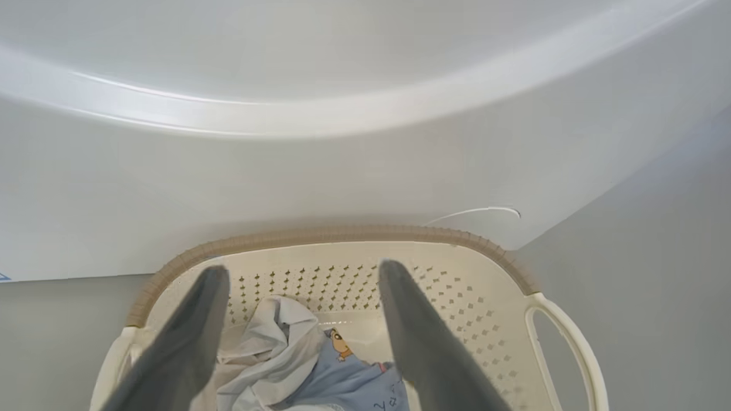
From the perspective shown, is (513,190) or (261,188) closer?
(261,188)

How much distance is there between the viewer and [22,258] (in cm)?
25.8

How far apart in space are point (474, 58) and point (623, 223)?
46.5cm

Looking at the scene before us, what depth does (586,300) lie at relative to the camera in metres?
0.474

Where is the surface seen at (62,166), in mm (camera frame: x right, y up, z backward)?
(-158, 20, -179)

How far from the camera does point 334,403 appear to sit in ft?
0.922

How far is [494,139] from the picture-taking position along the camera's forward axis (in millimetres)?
241

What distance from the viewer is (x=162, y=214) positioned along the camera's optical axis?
0.242m

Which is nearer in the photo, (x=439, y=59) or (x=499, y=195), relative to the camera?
(x=439, y=59)

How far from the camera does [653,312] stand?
49.0 cm

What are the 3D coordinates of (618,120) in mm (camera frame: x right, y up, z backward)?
(152, 51, -248)

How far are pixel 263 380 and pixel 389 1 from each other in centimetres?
26.8

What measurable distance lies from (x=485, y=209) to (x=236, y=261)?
20.8 centimetres

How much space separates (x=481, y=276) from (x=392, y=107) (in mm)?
168

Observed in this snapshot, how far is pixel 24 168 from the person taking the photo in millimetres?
173

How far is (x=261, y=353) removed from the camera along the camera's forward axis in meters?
0.311

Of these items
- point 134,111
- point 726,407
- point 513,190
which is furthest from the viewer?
point 726,407

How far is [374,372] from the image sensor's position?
1.055 feet

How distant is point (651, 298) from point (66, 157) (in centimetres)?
60.8

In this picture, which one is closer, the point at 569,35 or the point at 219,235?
the point at 569,35

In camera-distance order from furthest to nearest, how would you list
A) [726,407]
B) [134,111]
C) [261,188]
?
1. [726,407]
2. [261,188]
3. [134,111]

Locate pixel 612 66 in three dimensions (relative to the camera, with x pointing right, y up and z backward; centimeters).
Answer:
(12.2, 6.9, -20.2)
